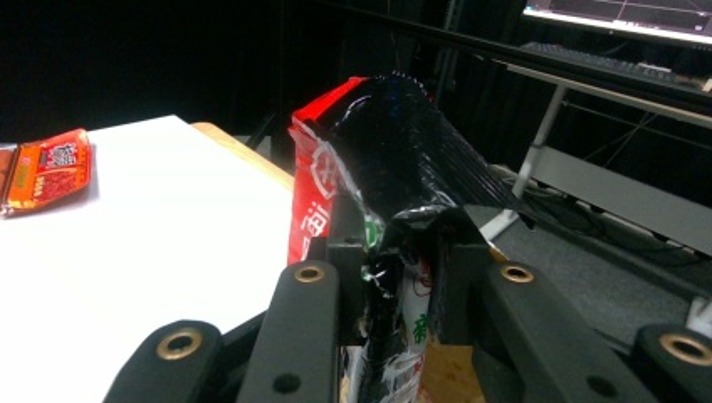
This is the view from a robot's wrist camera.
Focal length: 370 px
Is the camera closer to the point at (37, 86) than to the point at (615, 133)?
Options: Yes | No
Yes
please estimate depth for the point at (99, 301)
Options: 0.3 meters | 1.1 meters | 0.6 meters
0.3 meters
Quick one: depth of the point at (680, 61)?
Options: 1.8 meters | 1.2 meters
1.2 meters
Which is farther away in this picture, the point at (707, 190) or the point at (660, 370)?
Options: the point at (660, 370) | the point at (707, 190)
the point at (707, 190)
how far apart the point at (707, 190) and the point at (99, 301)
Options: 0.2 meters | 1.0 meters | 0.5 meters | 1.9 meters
1.9 meters
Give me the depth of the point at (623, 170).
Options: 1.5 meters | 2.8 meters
1.5 meters
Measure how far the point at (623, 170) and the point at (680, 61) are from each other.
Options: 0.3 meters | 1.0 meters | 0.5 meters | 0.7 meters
0.5 meters
